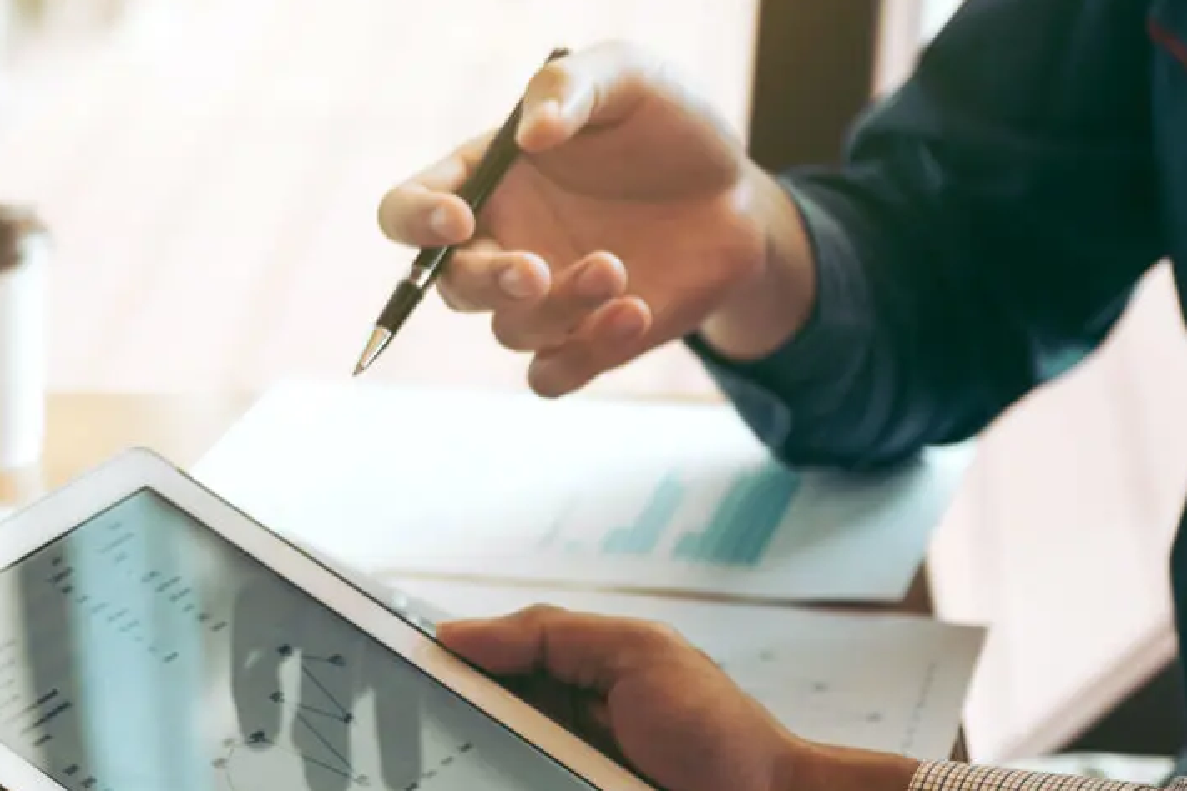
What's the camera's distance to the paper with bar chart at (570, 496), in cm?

about 109 centimetres

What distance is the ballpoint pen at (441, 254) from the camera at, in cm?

about 97 centimetres

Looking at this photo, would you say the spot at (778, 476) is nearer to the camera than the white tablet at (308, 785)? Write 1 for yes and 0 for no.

0

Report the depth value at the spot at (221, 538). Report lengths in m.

about 0.87 metres

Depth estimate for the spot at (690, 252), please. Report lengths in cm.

about 104 centimetres

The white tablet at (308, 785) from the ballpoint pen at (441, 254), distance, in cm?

about 23 centimetres

